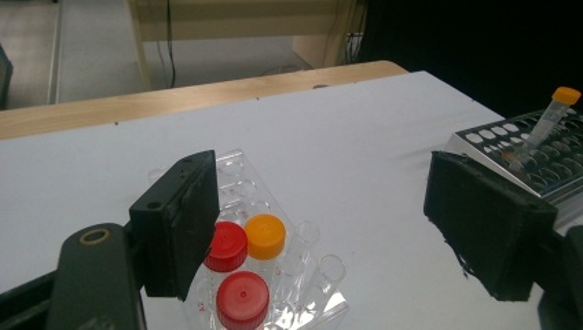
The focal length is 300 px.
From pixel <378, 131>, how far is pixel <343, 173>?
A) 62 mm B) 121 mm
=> B)
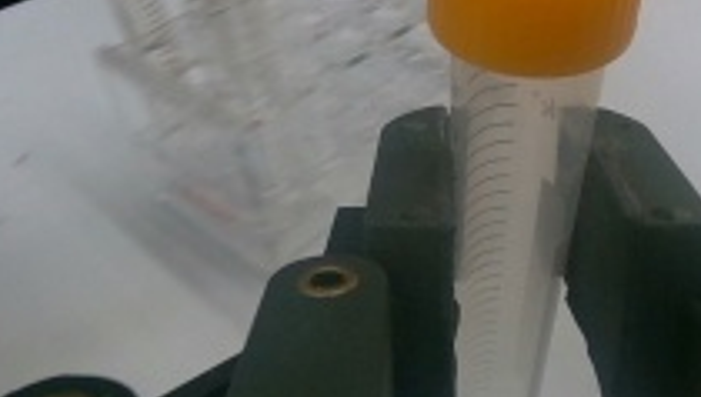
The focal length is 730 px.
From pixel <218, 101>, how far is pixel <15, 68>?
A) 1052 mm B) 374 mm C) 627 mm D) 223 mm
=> D)
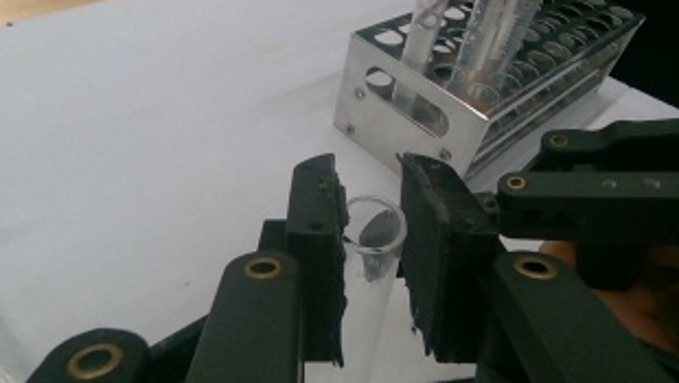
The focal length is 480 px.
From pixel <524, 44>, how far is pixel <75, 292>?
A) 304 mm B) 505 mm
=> A)
